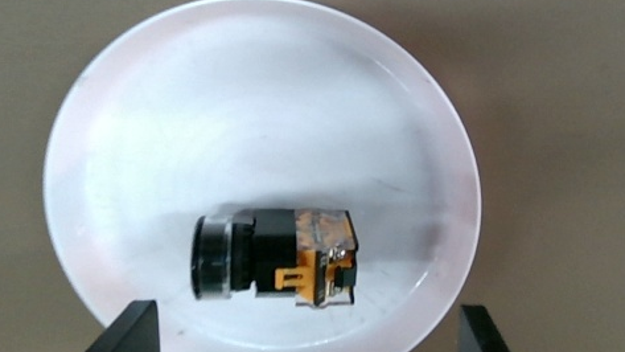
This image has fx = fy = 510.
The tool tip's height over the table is 77 millimeters.
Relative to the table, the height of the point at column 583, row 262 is 0 millimeters.
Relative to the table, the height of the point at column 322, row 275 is 37 millimeters.
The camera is 218 millimeters above the table.
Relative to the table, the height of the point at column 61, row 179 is 17 millimeters.
